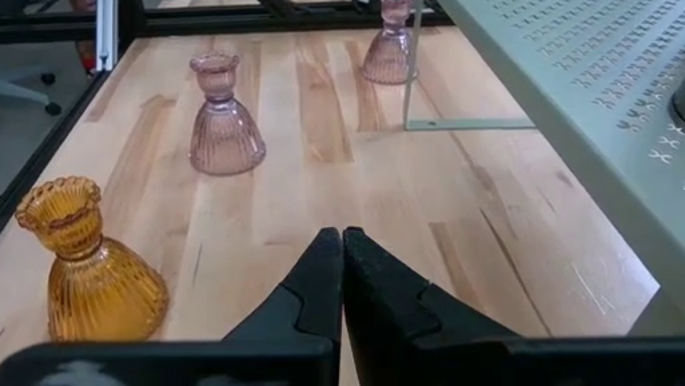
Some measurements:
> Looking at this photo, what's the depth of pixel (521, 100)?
~7.1 inches
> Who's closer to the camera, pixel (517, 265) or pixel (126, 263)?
Pixel (126, 263)
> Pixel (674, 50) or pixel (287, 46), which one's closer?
Pixel (674, 50)
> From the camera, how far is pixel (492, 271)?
~11.6 inches
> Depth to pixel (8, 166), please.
~64.5 inches
